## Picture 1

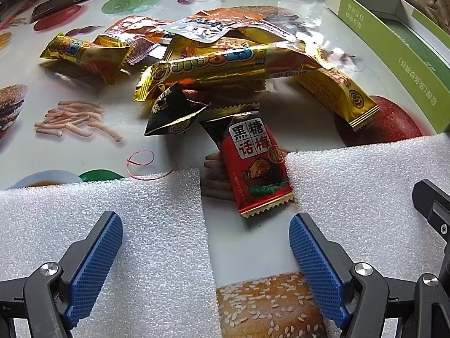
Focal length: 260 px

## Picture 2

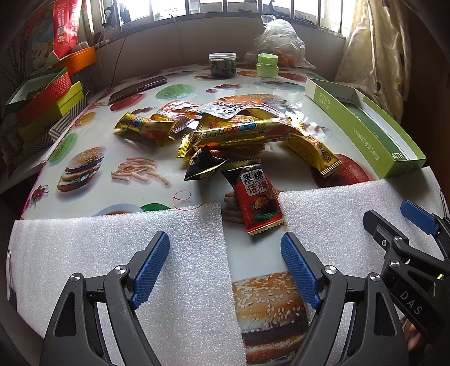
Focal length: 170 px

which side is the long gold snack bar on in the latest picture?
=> Right.
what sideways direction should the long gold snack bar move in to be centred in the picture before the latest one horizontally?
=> Left.
